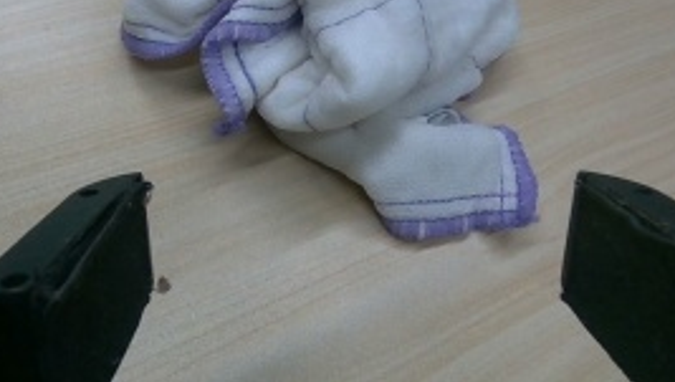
### distance from camera to the cloth at (350, 49)?
15.1 cm

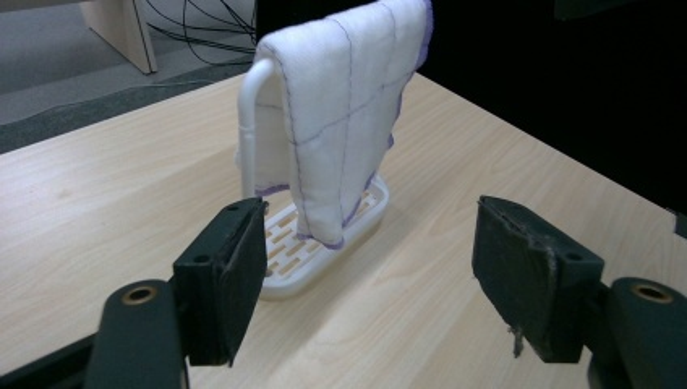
### distance from camera to the cloth at (341, 122)?
19.8 cm

